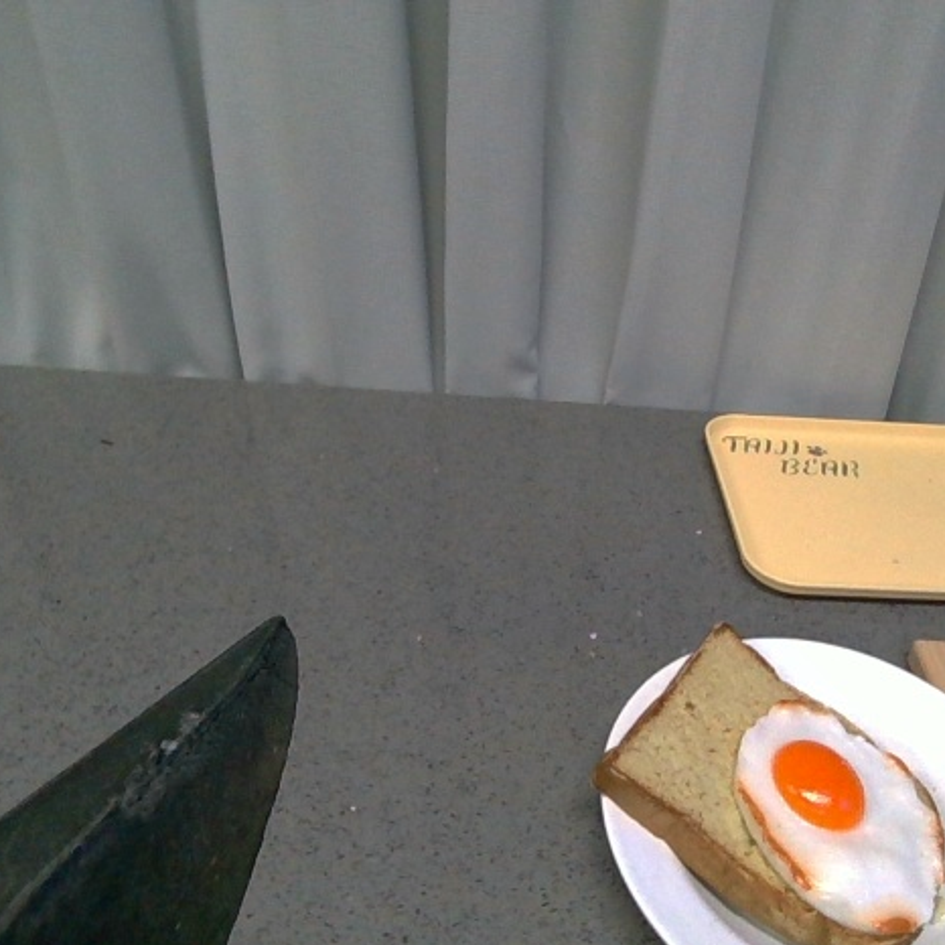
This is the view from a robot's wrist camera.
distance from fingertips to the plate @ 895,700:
36.7 centimeters
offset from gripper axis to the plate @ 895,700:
right by 16.8 centimeters and down by 23.0 centimeters
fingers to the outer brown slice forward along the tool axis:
15.2 centimeters
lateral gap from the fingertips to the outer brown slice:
right by 3.8 centimeters
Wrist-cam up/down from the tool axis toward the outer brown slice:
down
